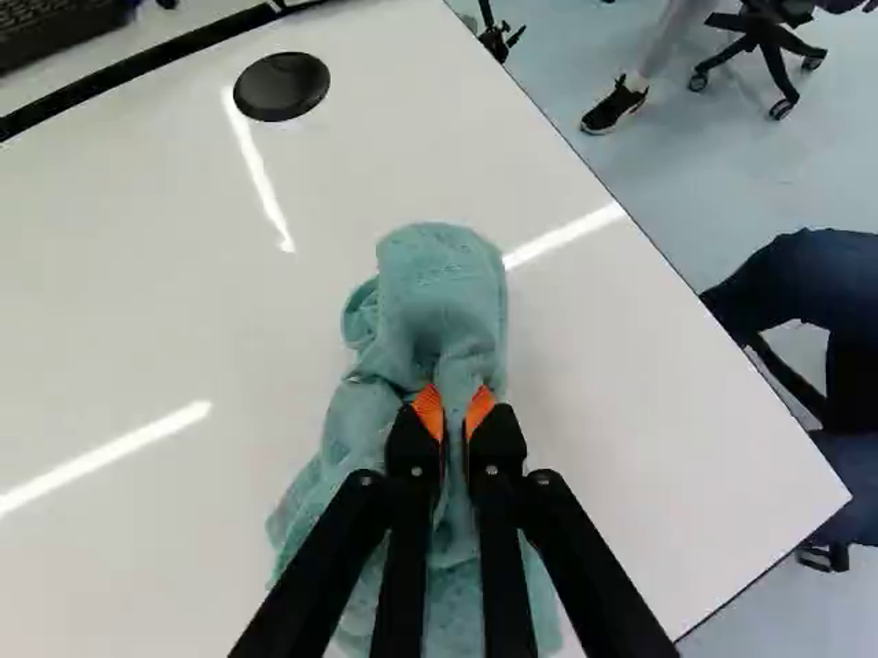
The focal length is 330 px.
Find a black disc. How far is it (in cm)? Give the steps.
Location: (280, 87)
Edges: (233, 87), (328, 87)
Size in pixels = 328 − 233 = 95 px
True size ≈ 9.0 cm
Depth = focal length × true size ÷ size in pixels = 330 × 9.0 ÷ 95 = 31.3 cm
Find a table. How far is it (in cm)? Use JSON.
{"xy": [152, 300], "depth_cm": 23.6}
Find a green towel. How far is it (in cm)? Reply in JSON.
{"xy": [439, 283], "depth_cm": 15.1}
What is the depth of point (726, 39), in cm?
142.5
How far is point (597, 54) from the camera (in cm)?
139.9
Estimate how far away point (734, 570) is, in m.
0.182
